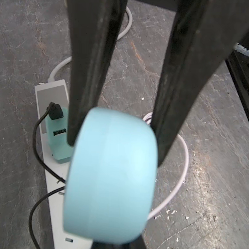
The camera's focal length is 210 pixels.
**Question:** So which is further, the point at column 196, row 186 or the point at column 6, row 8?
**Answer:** It would be the point at column 6, row 8.

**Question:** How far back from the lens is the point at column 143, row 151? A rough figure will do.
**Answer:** Close to 74 millimeters.

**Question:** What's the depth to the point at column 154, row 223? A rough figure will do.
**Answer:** Around 256 millimeters.

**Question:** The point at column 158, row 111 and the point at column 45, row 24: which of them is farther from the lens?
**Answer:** I'd go with the point at column 45, row 24.

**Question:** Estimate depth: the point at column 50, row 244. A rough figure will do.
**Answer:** 239 millimeters.

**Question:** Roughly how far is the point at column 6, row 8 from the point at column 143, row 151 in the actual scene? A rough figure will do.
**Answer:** Approximately 492 millimeters.

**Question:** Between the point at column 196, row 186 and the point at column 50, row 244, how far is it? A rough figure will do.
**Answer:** About 181 millimeters apart.

